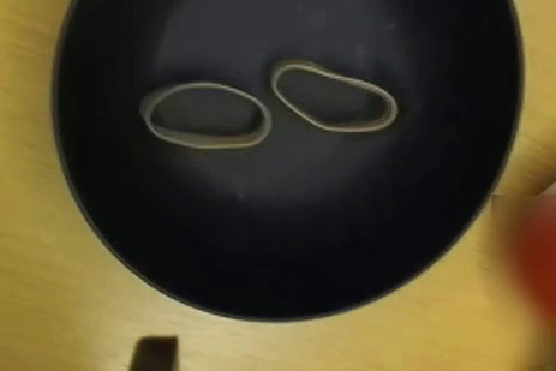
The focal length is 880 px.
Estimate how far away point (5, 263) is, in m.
0.391
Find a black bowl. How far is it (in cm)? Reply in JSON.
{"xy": [298, 227], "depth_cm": 38.2}
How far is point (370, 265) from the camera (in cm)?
35.5
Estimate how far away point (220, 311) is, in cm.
33.8
